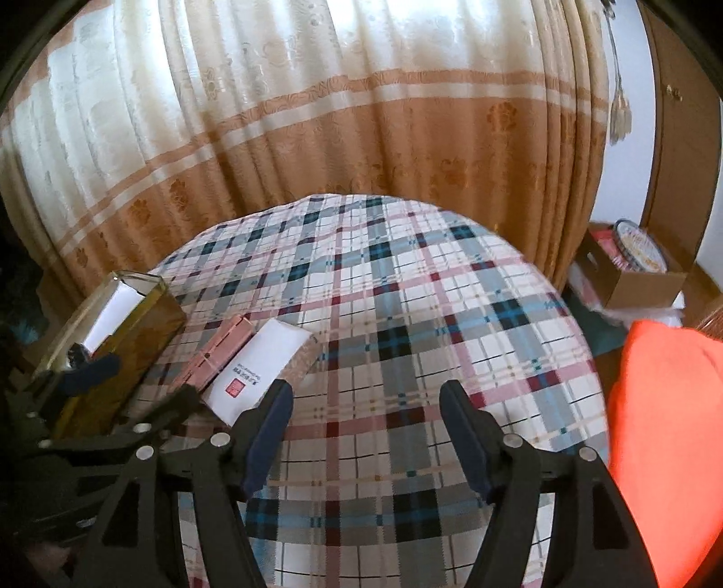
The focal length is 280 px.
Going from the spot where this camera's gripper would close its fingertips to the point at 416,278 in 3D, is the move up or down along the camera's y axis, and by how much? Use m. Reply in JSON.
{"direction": "up", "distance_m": 0.063}

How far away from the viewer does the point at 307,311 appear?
220mm

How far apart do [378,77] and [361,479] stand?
57.9 centimetres

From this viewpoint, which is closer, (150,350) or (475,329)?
(475,329)

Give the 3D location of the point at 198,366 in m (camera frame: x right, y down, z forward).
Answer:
(-0.102, 0.034, 0.147)

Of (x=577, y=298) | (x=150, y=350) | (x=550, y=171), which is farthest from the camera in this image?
(x=577, y=298)

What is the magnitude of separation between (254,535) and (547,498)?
149 millimetres

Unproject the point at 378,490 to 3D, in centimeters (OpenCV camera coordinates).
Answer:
(0.7, 8.7, 11.5)

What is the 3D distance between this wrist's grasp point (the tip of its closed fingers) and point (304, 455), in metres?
0.056

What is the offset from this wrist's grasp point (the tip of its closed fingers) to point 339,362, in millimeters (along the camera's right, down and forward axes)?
(-18, -3, 50)

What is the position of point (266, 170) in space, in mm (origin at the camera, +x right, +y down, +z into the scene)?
(-204, -294, 499)

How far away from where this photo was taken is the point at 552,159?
0.442 meters

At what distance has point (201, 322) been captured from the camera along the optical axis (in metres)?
0.241

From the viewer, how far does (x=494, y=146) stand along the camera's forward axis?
52.5 centimetres

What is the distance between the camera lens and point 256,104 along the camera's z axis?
1.299ft

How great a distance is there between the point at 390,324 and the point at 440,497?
0.118 metres

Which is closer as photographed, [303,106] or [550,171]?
[303,106]

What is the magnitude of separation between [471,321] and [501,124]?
600 mm

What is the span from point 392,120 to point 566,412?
53.2 cm

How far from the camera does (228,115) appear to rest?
40.9 cm

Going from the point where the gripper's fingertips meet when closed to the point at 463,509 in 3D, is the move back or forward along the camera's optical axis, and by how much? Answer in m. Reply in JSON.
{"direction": "back", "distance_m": 0.032}

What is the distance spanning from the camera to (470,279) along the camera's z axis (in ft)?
0.656

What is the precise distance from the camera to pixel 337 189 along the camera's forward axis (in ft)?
1.725

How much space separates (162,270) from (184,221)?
277 mm

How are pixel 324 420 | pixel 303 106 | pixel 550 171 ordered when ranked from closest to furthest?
pixel 324 420 → pixel 303 106 → pixel 550 171

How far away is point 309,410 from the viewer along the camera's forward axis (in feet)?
0.520

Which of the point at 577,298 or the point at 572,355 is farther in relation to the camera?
the point at 577,298
